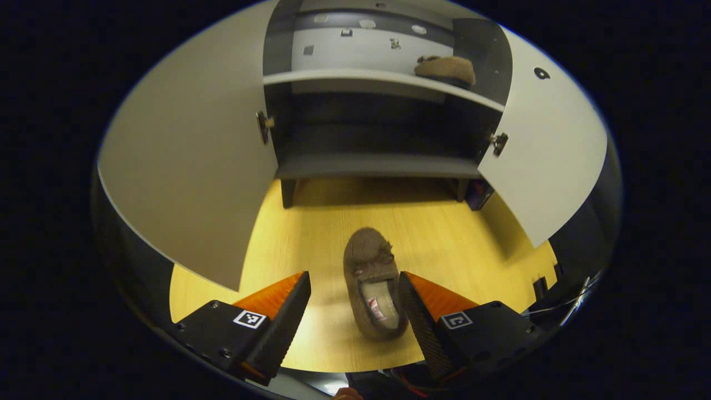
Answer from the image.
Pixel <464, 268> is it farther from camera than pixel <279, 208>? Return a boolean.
False
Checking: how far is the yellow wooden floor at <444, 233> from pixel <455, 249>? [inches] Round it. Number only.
2
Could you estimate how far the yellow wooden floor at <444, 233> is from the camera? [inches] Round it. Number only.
13
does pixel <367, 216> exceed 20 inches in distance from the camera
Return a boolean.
False
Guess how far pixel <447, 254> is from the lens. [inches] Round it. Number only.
12
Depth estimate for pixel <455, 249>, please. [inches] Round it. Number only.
12
